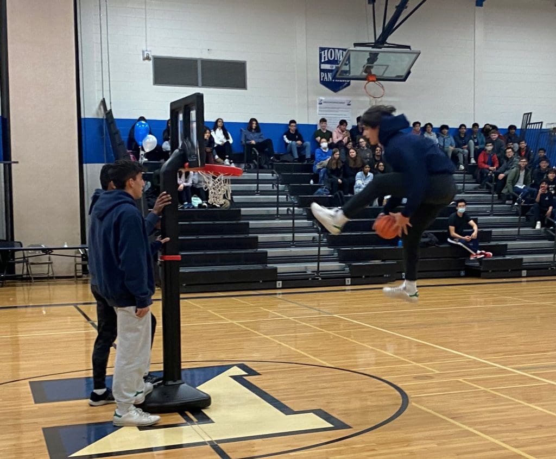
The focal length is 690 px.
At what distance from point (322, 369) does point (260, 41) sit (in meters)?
14.1

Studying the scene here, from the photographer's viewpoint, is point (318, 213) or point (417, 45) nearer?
point (318, 213)

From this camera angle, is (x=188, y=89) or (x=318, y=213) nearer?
(x=318, y=213)

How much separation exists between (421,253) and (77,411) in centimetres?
1080

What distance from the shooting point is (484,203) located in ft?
61.8

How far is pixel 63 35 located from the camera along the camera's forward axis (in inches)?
631

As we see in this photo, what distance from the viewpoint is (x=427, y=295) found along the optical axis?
1252 centimetres

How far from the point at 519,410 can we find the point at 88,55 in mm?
14999

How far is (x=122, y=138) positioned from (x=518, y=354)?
12.6 m

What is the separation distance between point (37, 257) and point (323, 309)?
8.18 m

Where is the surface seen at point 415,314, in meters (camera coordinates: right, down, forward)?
(2.05, 1.27, 10.33)

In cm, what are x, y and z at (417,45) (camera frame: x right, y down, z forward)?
(418, -549, 2077)

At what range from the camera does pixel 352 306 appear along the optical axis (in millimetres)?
11227

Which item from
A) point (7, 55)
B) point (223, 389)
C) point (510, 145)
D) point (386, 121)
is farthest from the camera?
point (510, 145)

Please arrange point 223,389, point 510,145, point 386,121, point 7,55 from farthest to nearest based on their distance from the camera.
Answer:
point 510,145, point 7,55, point 223,389, point 386,121

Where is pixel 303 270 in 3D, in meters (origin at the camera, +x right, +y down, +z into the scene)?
(0.53, 0.85, 14.28)

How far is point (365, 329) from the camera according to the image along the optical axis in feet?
29.6

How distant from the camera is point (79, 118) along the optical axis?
17.1 m

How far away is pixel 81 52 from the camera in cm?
1742

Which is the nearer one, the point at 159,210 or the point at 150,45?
the point at 159,210

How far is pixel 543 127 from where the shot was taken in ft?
72.2

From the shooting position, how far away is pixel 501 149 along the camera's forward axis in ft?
65.4

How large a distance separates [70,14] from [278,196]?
6.44m
